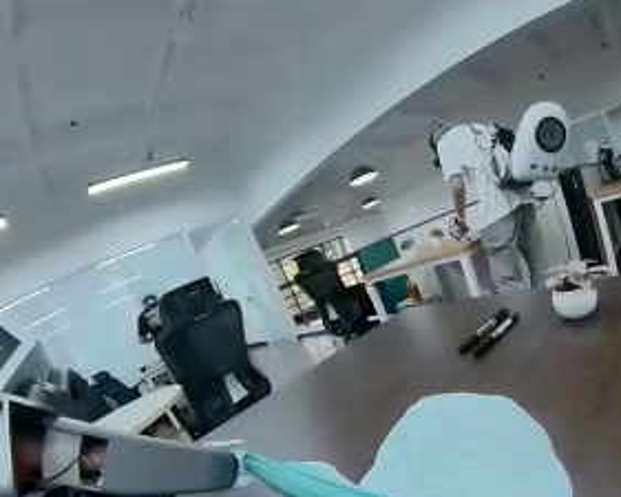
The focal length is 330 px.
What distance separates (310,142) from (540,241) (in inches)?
112.16

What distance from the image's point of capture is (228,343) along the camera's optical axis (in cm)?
175.7

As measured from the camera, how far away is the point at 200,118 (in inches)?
180.35

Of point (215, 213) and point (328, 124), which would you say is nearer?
point (328, 124)

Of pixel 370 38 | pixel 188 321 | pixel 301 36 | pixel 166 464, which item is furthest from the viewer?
pixel 301 36

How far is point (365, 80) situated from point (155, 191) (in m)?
3.253

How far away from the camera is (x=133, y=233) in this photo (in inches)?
180.54

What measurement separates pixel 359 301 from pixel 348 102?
6.537 feet

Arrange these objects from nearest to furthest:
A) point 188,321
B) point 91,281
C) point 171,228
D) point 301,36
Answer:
point 188,321
point 301,36
point 91,281
point 171,228

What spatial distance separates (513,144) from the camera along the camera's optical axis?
1.488m

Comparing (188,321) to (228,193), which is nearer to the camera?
(188,321)

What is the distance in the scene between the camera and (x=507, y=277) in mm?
1671

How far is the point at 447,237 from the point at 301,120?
7.625 ft

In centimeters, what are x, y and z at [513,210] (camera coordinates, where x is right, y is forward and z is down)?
(106.9, 162.1, -25.1)

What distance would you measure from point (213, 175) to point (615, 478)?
18.269ft

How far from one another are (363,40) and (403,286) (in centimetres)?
234.1

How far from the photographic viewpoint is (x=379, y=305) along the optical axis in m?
2.572

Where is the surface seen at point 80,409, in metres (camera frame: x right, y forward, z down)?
(-2.778, 3.334, 1.679)

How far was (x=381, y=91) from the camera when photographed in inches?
119.80

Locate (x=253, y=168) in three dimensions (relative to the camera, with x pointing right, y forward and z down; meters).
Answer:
(-0.825, 4.978, -1.145)

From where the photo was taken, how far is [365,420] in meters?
0.360

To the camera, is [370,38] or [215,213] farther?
[215,213]

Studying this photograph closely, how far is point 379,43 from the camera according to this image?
2.907 meters
